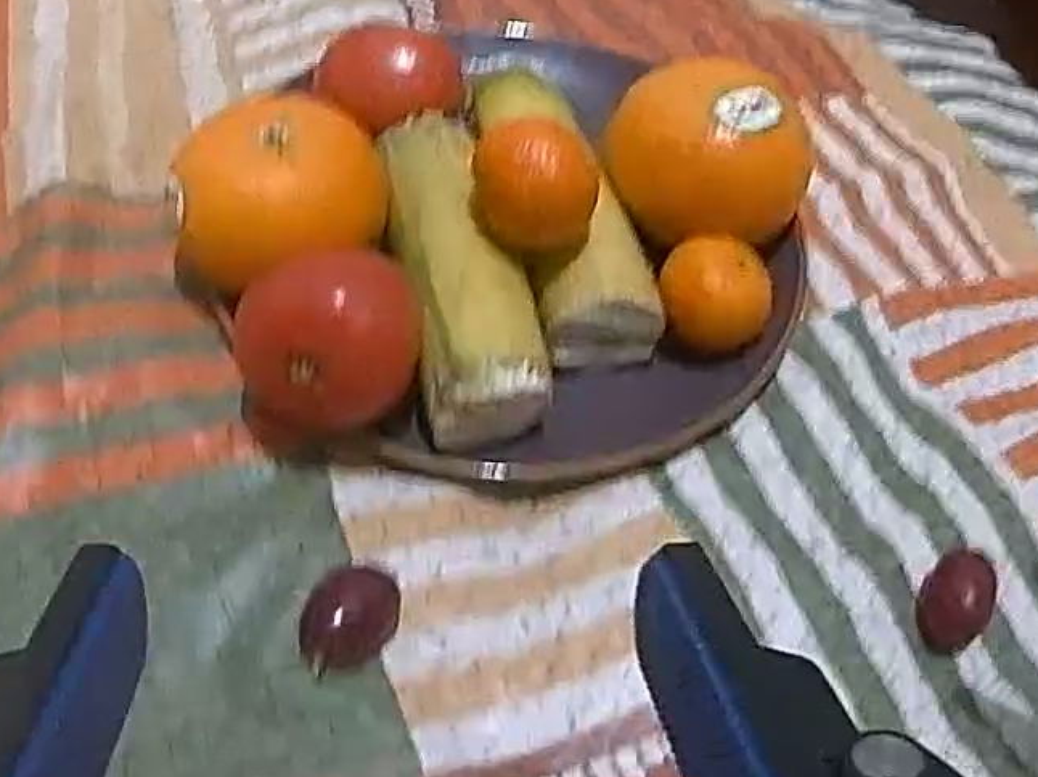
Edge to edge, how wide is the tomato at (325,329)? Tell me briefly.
Approximately 46 mm.
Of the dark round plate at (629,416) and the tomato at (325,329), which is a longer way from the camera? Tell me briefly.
I'd go with the dark round plate.
